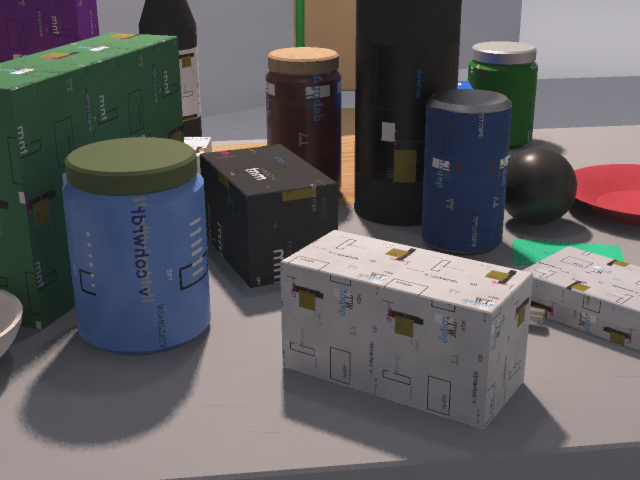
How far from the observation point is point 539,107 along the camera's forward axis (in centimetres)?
489.8

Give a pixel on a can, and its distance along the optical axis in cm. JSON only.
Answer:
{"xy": [465, 170], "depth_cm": 70.5}

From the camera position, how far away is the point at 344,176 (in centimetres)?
92.9

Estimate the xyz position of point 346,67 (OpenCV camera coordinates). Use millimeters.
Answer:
(83, -541, 2886)

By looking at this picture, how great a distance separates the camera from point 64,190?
56.7 cm

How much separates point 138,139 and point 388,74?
239 mm

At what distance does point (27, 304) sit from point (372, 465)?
0.271 metres

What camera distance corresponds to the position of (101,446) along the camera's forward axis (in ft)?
1.612

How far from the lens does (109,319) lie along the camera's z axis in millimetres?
571

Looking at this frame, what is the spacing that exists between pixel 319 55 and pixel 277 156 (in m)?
0.129

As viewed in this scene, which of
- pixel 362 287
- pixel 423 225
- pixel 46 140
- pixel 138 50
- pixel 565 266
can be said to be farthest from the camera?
pixel 423 225

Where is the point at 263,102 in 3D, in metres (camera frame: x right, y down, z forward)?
(-0.303, -0.738, 4.940)

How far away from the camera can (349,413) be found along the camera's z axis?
52.0cm

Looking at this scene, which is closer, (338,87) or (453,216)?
(453,216)

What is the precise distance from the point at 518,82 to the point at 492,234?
0.312 m

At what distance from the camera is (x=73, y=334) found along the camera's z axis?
612 mm

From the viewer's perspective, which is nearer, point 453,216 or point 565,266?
point 565,266

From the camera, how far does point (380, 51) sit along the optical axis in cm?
74.9
